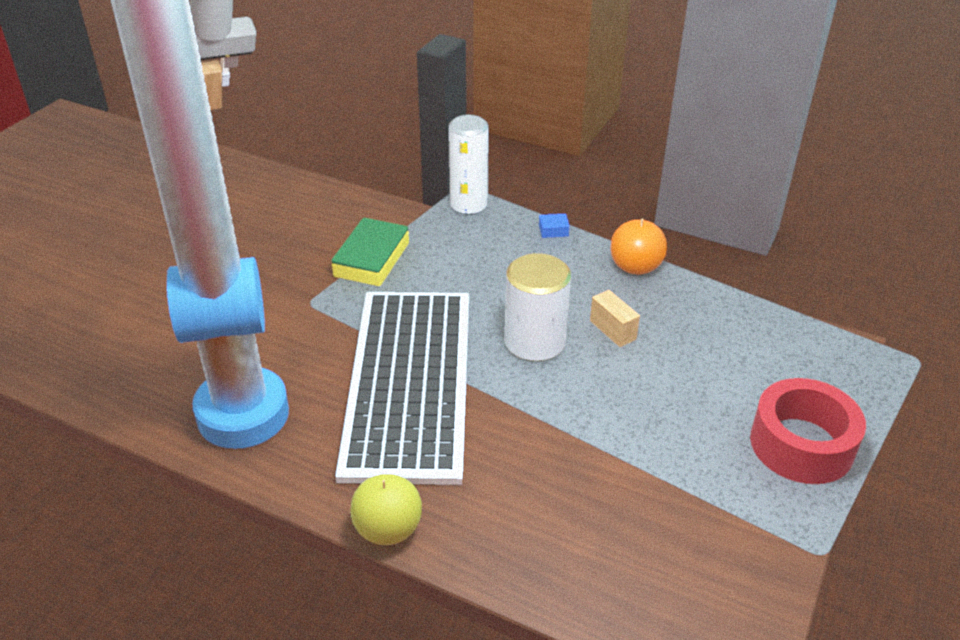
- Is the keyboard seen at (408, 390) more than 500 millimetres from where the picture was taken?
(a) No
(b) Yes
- (b) Yes
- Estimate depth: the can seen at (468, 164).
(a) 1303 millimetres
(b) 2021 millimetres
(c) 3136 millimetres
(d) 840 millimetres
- (a) 1303 millimetres
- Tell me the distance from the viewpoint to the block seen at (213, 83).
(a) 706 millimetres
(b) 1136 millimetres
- (b) 1136 millimetres
